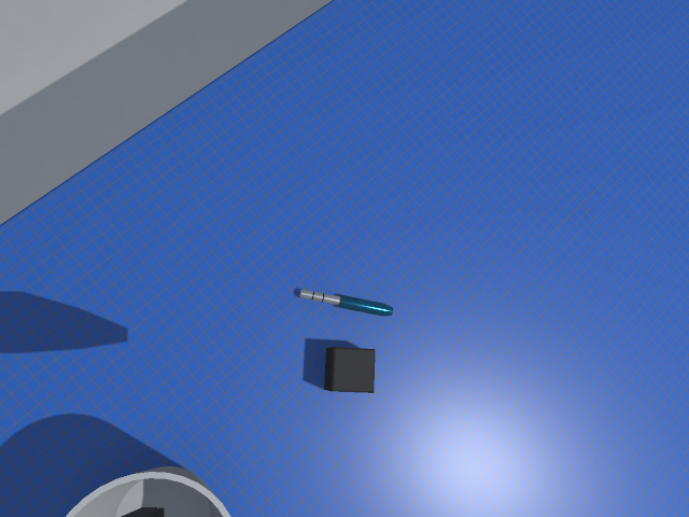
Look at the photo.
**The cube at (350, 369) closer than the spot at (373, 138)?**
yes

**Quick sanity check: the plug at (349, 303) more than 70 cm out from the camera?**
no

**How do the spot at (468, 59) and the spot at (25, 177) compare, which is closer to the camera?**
The spot at (468, 59), it seems.

